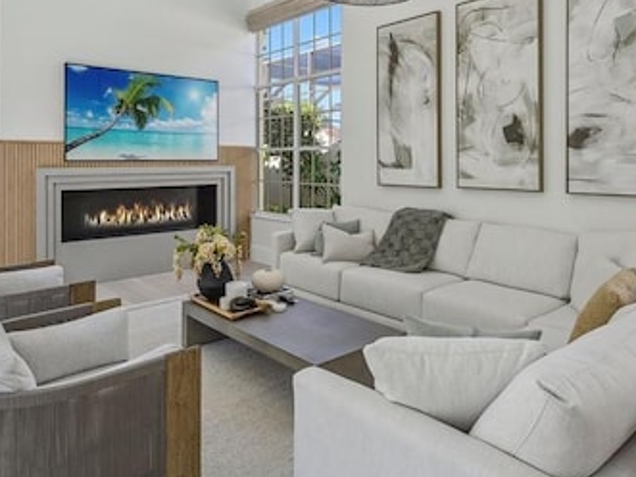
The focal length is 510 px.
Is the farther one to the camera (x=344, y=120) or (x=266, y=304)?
(x=344, y=120)

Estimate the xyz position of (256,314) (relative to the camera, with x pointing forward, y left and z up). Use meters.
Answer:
(3.16, 0.37, -0.43)

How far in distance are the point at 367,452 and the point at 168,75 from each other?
5.16 meters

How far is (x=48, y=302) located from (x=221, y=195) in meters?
3.69

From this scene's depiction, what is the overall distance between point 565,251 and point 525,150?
0.83 metres

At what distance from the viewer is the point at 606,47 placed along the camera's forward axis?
3.29m

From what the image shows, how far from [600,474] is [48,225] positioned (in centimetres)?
503

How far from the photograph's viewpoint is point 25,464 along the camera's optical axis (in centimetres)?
162

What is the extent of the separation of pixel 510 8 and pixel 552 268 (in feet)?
6.44

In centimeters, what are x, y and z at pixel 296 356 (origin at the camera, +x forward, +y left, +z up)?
(256, 10, -55)

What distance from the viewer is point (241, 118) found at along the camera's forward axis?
6469 millimetres

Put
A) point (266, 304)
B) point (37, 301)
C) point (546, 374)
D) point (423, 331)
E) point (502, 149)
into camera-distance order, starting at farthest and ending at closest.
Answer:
1. point (502, 149)
2. point (266, 304)
3. point (37, 301)
4. point (423, 331)
5. point (546, 374)

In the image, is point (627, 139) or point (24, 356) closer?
point (24, 356)

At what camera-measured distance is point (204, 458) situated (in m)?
2.47

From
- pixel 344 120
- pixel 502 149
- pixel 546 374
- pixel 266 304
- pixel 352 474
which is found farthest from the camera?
pixel 344 120

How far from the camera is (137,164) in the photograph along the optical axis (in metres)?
5.53

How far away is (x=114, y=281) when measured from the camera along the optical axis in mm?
5572

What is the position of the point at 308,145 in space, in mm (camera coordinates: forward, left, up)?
(6070, 120, 1155)

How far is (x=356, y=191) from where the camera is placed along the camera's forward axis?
5175mm

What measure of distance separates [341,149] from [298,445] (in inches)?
156

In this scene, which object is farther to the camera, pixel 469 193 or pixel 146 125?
pixel 146 125

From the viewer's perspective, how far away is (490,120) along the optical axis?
398 centimetres

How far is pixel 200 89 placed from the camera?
5.93 metres
